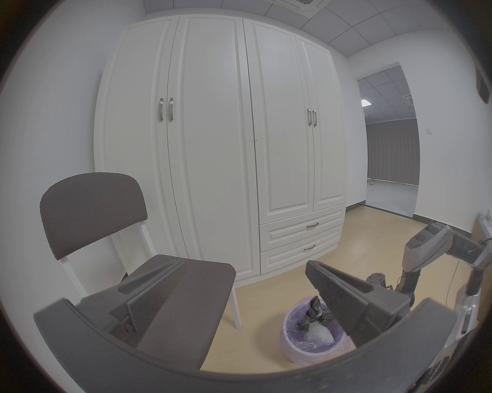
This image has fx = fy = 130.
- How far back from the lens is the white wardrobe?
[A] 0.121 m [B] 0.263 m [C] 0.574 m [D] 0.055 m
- C
